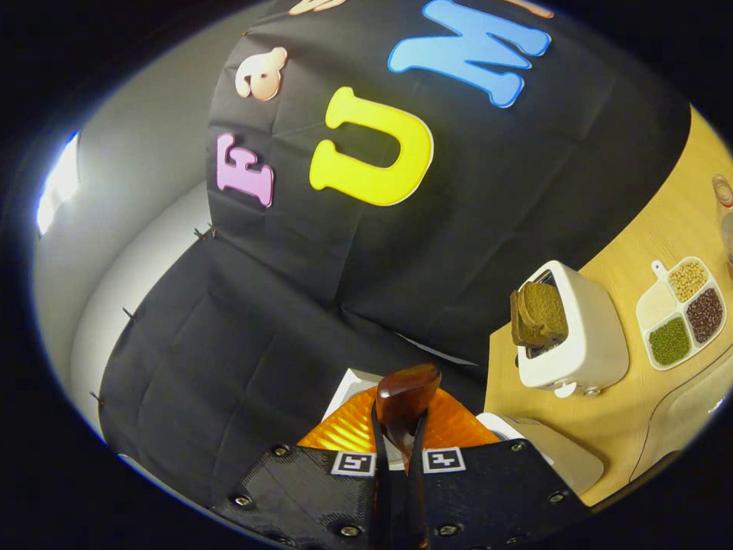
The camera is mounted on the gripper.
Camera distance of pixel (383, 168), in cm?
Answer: 52.1 centimeters
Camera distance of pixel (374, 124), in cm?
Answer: 45.1 centimeters
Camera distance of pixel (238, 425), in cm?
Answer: 75.7 centimeters
